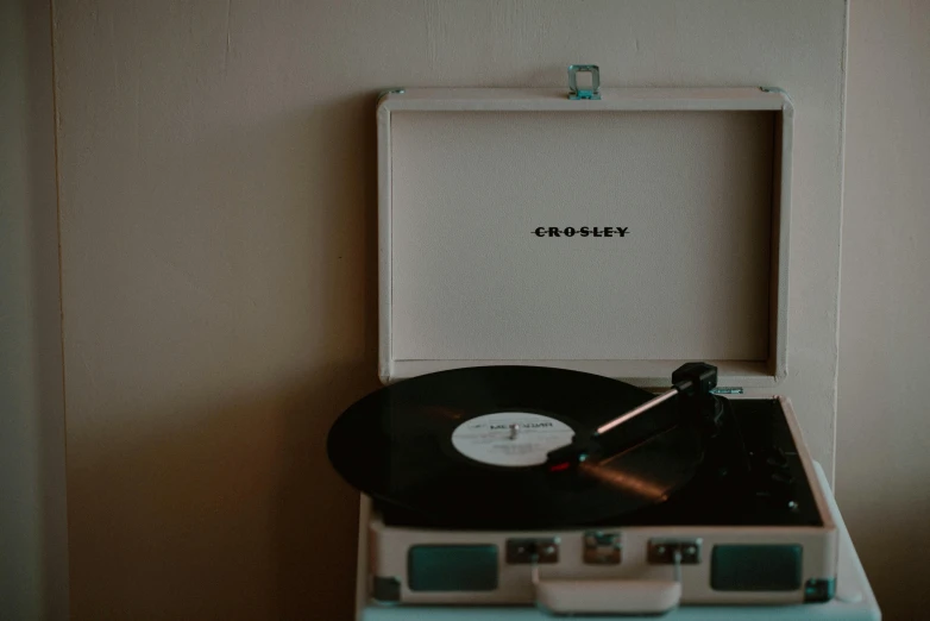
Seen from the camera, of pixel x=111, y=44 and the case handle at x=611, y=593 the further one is pixel x=111, y=44.
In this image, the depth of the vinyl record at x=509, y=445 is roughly 1.28 m.
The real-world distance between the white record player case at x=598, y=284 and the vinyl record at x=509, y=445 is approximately 0.22 m.
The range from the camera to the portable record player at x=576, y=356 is 1.46 m.
